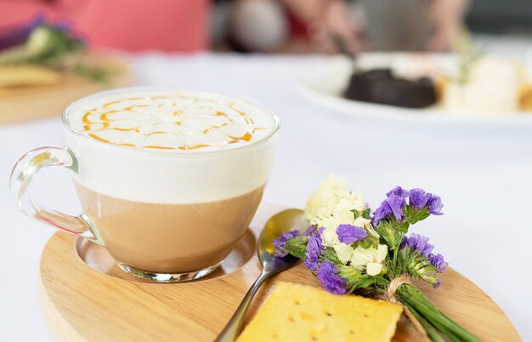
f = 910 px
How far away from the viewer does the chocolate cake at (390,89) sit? 0.737 m
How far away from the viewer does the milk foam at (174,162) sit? 0.391 m
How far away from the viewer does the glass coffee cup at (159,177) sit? 0.395 m
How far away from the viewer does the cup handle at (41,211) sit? 0.426 m
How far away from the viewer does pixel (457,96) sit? 0.725 m
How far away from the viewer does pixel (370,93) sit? 0.736 m
